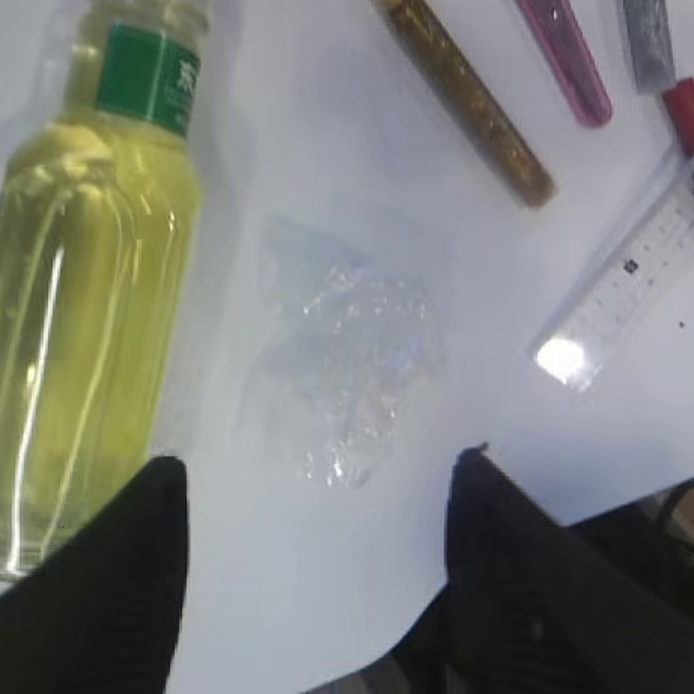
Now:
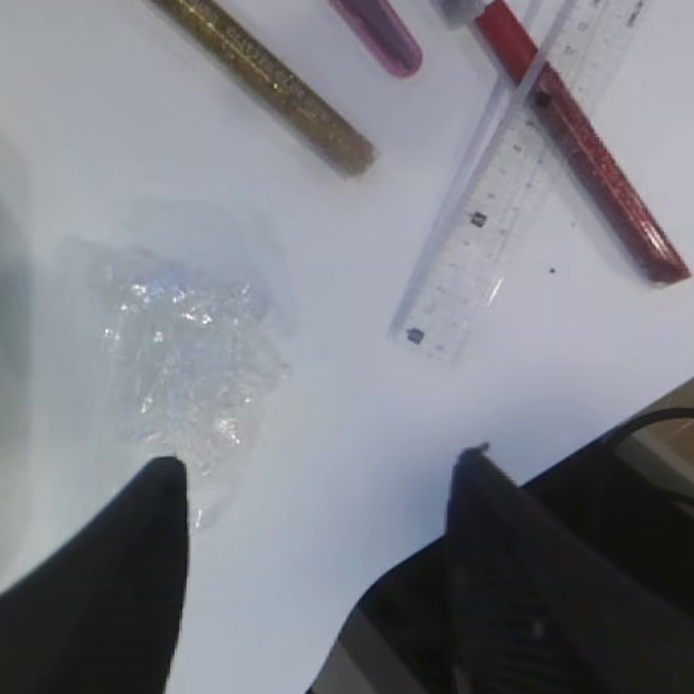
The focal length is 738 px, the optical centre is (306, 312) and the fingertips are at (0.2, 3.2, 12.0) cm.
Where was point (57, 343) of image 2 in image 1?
[245, 304]
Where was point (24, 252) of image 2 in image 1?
[236, 221]
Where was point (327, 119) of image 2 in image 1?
[522, 153]
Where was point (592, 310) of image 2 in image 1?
out of view
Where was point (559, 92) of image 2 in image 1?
out of view
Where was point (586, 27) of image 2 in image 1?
out of view
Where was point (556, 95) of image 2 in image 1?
out of view
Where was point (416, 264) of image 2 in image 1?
[566, 295]
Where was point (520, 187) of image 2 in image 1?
[672, 245]
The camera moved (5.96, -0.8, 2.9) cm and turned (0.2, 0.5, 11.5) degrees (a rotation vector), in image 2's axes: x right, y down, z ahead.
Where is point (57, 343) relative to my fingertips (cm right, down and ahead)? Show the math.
Same point in image 1: (245, 304)
Lens distortion: small
Without the rotation = (245, 304) rotated by (-0.2, -0.5, -11.5) degrees = (238, 320)
Disparity in x = 238 - 57 = 181 px
Pixels from centre = 238 - 306 = -68 px
Depth = (focal length * move right - pixels from centre * move ahead) / disparity = (738 * 5.96 - (-68) * 2.9) / 181 = (4398.48 - (-197.2)) / 181 = 4595.68 / 181 = 25.4 cm
Right of the camera = (x - centre x) * depth / focal length = (57 - 306) * 25.4 / 738 = -8.6 cm
Down from the camera = (y - centre y) * depth / focal length = (343 - 312) * 25.4 / 738 = 1.1 cm
From the fingertips = (right, down, depth) - fingertips = (-8.6, 1.1, 25.4) - (0.2, 3.2, 12.0) = (-8.8, -2.1, 13.4) cm
Between the fingers? no
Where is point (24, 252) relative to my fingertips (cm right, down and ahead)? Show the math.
Same point in image 1: (236, 221)
Lens distortion: small
Without the rotation = (236, 221) rotated by (-0.2, -0.5, -11.5) degrees = (213, 240)
Disparity in x = 213 - 24 = 189 px
Pixels from centre = 213 - 306 = -93 px
Depth = (focal length * move right - pixels from centre * move ahead) / disparity = (738 * 5.96 - (-93) * 2.9) / 189 = (4398.48 - (-269.7)) / 189 = 4668.18 / 189 = 24.7 cm
Right of the camera = (x - centre x) * depth / focal length = (24 - 306) * 24.7 / 738 = -9.4 cm
Down from the camera = (y - centre y) * depth / focal length = (252 - 312) * 24.7 / 738 = -2.0 cm
From the fingertips = (right, down, depth) - fingertips = (-9.4, -2.0, 24.7) - (0.2, 3.2, 12.0) = (-9.6, -5.2, 12.7) cm
Between the fingers? no
